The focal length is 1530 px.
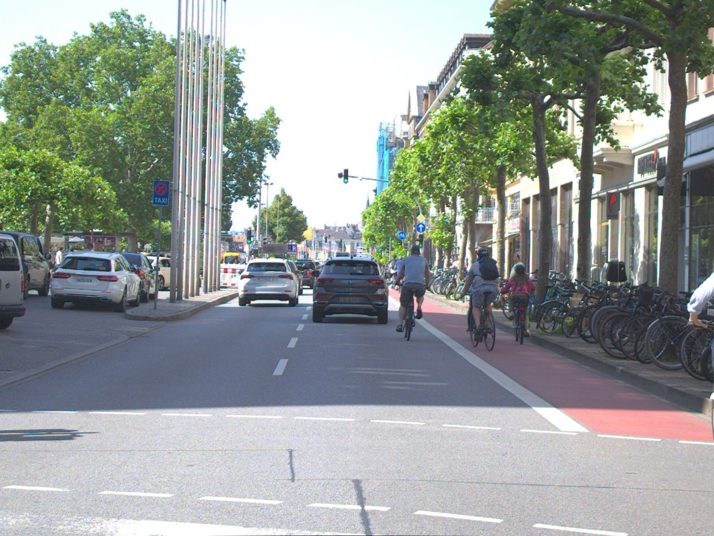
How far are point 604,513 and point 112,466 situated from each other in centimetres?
378

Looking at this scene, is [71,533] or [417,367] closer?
[71,533]

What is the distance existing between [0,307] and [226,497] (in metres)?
18.6

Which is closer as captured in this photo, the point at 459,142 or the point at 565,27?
the point at 565,27

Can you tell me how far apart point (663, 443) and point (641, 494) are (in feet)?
10.3

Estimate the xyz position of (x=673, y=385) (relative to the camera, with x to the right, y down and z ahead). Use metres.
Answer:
(3.81, 1.40, 18.49)

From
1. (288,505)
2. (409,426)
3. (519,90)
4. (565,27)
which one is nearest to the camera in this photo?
(288,505)

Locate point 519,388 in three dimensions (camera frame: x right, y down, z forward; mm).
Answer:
(1951, 1441, 18417)

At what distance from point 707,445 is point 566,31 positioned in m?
16.1

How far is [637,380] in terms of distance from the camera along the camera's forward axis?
67.6 feet

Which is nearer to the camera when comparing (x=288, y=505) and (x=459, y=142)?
(x=288, y=505)

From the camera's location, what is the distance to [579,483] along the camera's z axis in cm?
1058

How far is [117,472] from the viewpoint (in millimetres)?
10757

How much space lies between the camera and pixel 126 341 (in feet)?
88.7

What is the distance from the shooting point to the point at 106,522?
28.2 feet

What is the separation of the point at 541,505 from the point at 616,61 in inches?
851

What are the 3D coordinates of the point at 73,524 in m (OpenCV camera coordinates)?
(-1.59, 1.43, 8.57)

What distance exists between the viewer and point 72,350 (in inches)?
943

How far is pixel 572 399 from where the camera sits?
17.3 m

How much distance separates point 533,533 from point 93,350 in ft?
54.4

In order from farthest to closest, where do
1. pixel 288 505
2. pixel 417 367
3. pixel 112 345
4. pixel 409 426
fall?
1. pixel 112 345
2. pixel 417 367
3. pixel 409 426
4. pixel 288 505

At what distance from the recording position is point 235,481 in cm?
1028

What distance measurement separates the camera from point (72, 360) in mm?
22190
